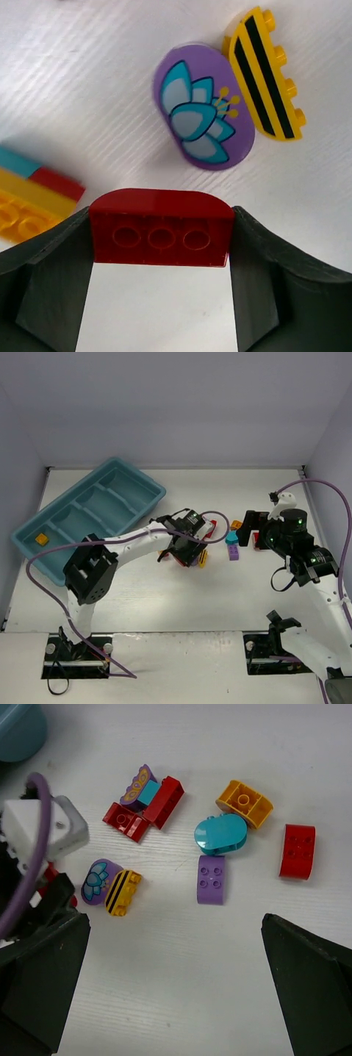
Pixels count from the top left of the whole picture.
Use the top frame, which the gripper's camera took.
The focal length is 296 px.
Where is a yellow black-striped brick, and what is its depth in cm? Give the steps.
Position in the image: (264, 74)
Endpoints: (243, 17), (283, 140)
Size in pixels = sqrt((283 - 243)**2 + (140 - 17)**2) = 129 px
Physical size ~ 5.8 cm
Distance from the camera = focal length * physical size / size in pixels = 296 * 5.8 / 129 = 13.3 cm
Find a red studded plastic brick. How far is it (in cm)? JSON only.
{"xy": [159, 236], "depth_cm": 12.8}
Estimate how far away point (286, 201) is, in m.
0.19
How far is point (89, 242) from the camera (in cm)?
13.3
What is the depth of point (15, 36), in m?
0.15
